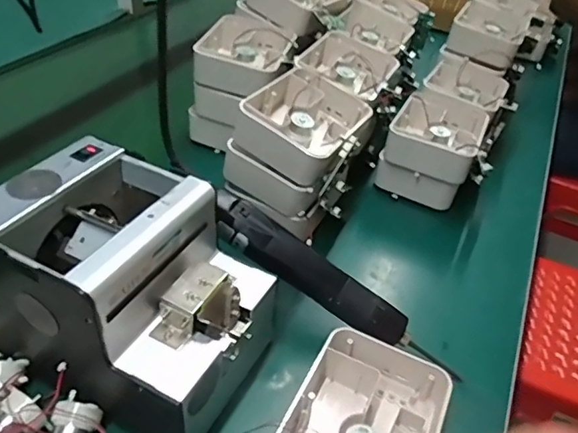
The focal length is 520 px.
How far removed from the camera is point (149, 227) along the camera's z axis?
33.8 centimetres

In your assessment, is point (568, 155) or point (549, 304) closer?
point (549, 304)

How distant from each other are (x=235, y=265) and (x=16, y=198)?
157 mm

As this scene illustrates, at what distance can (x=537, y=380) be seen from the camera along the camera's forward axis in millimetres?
726

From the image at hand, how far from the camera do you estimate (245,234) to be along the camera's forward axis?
0.427m

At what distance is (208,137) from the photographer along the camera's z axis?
660 millimetres

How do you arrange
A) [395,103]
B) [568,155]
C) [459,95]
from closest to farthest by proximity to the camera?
[395,103]
[459,95]
[568,155]

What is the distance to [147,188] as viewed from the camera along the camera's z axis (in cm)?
40.5

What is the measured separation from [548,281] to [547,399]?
0.232 m

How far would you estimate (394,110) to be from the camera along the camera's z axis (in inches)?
23.43

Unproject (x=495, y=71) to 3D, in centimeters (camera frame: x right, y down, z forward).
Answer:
(29.3, -20.7, 72.8)

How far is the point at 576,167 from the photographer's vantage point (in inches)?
45.12

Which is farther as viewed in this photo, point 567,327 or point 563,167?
point 563,167

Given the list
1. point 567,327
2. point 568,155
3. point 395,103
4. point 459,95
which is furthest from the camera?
point 568,155

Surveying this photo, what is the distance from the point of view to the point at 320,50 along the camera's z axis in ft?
2.133

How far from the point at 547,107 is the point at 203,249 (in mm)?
711

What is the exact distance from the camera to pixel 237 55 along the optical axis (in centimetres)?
60.6

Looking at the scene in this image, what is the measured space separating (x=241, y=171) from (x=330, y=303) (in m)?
0.166

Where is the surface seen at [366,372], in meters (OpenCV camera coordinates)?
(0.059, 0.120, 0.395)

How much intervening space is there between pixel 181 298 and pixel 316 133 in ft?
0.920

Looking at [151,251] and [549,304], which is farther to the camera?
[549,304]

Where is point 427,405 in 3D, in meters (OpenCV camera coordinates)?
(0.110, 0.150, 0.408)

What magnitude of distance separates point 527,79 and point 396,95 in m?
0.409
